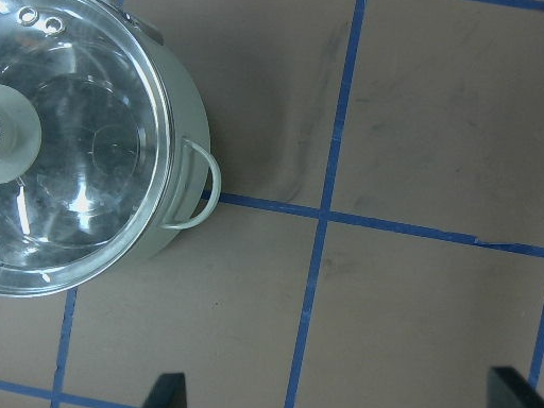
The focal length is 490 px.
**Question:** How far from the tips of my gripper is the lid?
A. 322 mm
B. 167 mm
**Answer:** A. 322 mm

